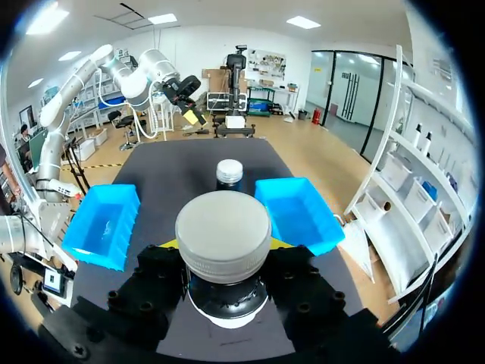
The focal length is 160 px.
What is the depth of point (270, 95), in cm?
381.7
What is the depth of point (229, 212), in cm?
7.7
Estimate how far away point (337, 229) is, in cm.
30.9
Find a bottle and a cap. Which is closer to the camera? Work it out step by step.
Bottle: pixel (229, 168), depth ~ 24.3 cm
Cap: pixel (223, 227), depth ~ 7.0 cm
Comparison: 7.0 < 24.3
Closer to the camera: cap
